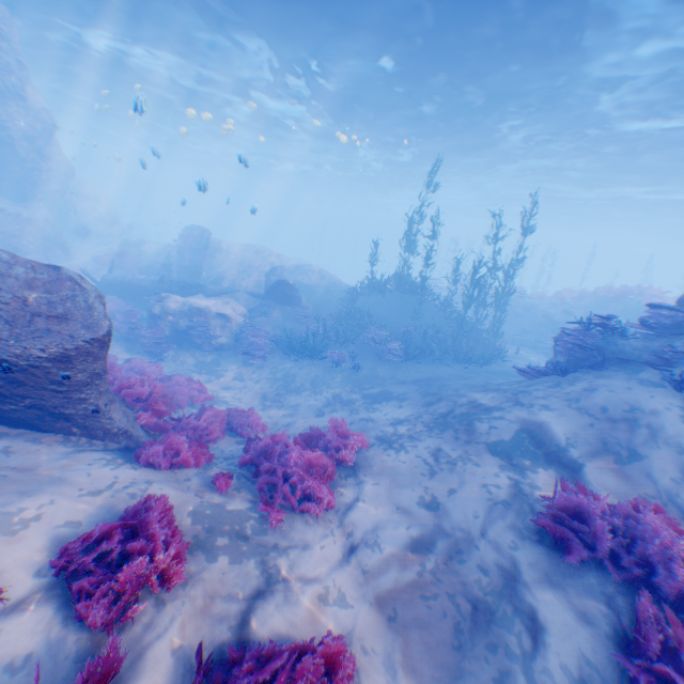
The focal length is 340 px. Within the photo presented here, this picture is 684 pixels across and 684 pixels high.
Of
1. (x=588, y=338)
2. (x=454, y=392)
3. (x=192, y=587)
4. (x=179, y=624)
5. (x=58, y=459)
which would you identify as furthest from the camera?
(x=454, y=392)

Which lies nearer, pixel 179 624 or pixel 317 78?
pixel 179 624

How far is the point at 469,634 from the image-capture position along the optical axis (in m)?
3.93

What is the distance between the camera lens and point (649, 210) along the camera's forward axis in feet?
115

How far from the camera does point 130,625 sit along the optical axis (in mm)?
3148

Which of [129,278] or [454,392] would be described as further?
[129,278]

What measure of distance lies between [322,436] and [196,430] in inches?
112

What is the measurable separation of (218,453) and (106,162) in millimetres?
62848

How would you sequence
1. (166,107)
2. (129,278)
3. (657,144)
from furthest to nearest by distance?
(166,107) → (657,144) → (129,278)

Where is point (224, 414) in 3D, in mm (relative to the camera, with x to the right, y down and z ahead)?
(-3171, 1954, 9266)

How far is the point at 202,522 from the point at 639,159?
31797 mm

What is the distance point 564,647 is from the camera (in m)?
3.71

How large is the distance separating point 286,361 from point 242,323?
3.37 meters

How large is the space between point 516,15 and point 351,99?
10988 millimetres

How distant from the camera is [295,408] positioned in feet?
37.9

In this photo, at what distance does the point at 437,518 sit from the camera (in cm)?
539

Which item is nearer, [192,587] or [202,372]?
[192,587]

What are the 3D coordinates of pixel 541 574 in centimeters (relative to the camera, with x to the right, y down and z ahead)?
(254, 296, 436)

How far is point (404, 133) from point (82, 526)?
28.3 metres

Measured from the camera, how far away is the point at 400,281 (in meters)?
17.8

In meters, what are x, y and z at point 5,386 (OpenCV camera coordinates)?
(-5.26, 0.69, 5.36)

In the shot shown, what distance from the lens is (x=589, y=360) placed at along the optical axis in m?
8.55

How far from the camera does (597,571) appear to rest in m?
4.33
